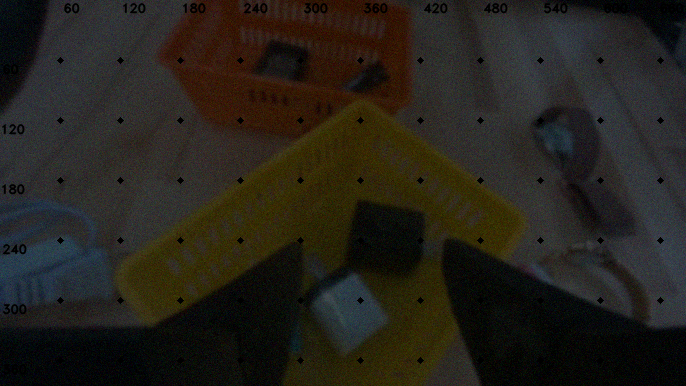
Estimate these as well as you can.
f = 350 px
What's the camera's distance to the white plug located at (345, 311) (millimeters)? 161
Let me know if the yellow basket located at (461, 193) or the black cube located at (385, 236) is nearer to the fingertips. black cube
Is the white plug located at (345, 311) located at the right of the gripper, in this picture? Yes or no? No
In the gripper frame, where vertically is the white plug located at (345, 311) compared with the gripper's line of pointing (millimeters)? down by 50
